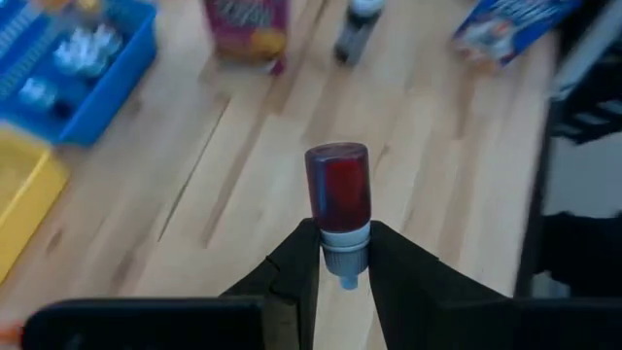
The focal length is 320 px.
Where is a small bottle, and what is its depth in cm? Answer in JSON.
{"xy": [351, 38], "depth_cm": 33.1}
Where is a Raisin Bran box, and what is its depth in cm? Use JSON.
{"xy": [247, 20], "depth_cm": 27.8}
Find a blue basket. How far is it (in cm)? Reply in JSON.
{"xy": [100, 98], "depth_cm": 28.0}
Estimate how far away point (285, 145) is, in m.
0.339
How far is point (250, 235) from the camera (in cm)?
31.1
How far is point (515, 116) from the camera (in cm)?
39.3
